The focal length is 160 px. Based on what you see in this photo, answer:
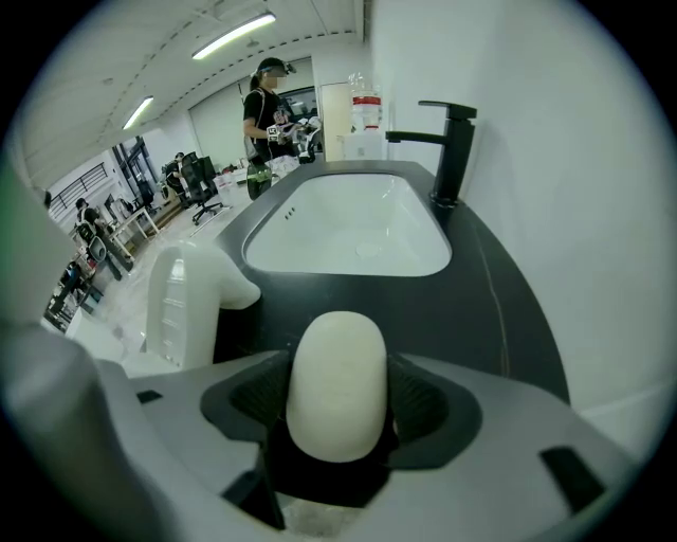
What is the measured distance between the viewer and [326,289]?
148 millimetres

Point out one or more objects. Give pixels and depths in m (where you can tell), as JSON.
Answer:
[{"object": "black faucet", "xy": [451, 149], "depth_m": 0.194}, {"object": "soap dish", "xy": [181, 299]}]

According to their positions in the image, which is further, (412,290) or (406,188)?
(406,188)

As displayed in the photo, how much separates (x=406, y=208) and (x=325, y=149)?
2.970 m

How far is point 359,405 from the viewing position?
0.062 metres

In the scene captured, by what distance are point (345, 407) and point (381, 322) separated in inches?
2.79

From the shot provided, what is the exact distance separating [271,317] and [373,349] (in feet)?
0.310

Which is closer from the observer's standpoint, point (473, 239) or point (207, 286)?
point (207, 286)

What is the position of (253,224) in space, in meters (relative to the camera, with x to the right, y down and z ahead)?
(-0.157, -0.085, 0.260)

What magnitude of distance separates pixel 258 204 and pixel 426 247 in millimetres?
354

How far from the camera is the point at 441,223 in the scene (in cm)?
21.5

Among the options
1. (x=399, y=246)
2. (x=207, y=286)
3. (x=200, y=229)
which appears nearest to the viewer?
(x=207, y=286)

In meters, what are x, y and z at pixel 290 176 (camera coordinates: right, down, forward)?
(-0.167, -0.322, 0.474)

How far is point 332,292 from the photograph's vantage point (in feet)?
0.476

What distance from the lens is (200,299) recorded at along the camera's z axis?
0.093 meters

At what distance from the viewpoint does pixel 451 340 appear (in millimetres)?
104

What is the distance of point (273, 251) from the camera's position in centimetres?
26.3

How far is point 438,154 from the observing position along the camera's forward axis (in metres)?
0.342
